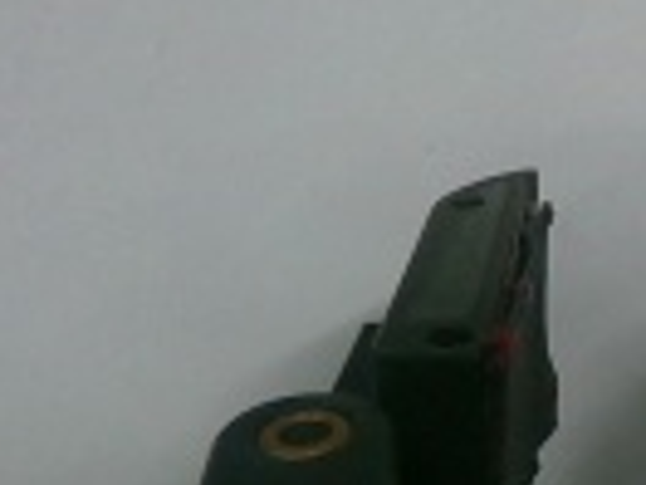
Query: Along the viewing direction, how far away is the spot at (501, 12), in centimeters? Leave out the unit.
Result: 15.5
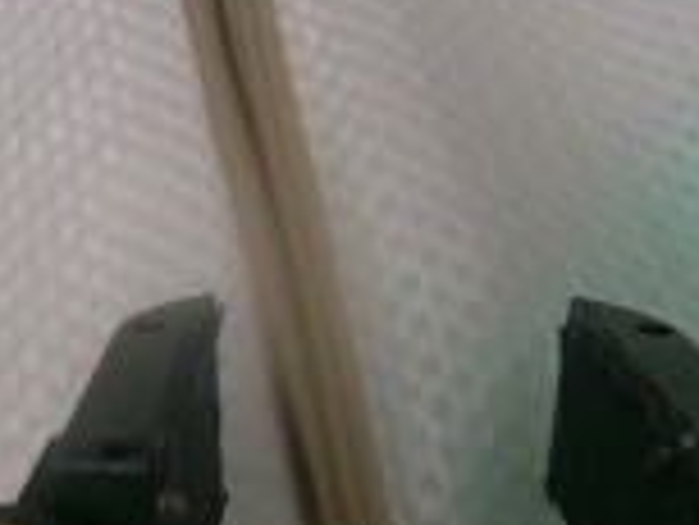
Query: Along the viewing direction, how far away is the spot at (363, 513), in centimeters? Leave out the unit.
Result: 12.4
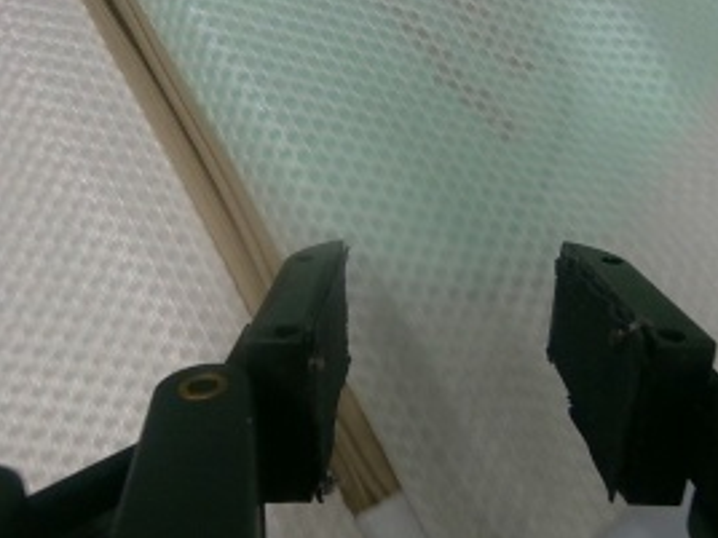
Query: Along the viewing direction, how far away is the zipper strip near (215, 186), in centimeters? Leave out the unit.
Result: 14.7
